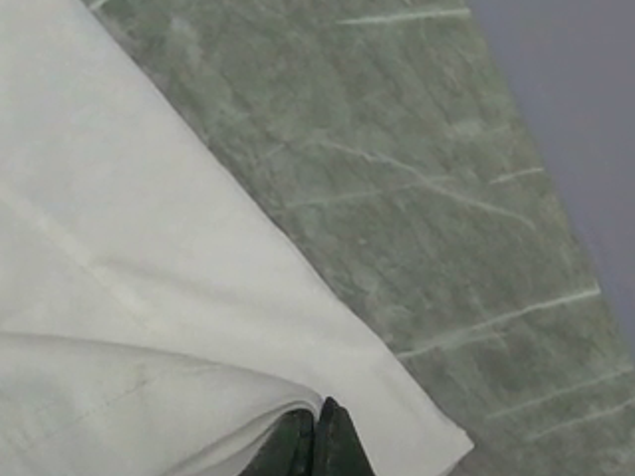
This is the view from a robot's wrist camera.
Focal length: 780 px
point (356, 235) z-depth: 13.6 inches
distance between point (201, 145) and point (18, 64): 2.8 inches
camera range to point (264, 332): 12.6 inches
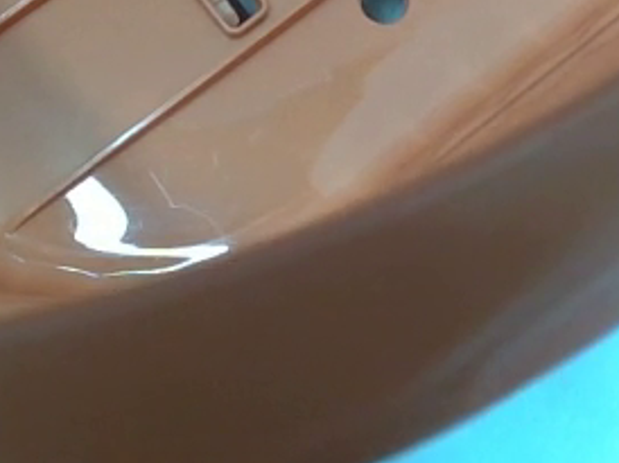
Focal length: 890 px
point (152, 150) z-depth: 7.5 inches
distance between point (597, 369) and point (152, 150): 4.3 inches
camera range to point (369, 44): 7.9 inches
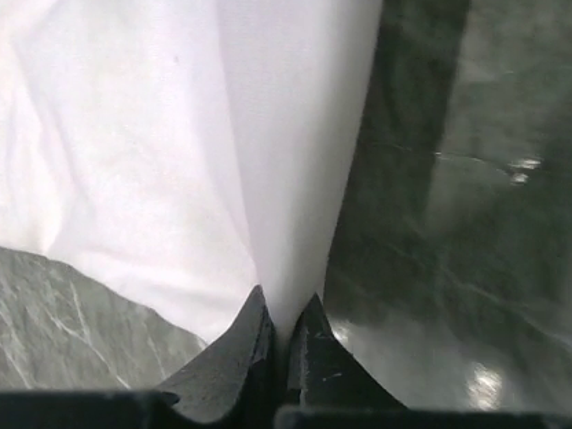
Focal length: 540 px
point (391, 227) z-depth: 6.1 inches
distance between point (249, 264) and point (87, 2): 4.6 inches
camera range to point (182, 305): 8.0 inches
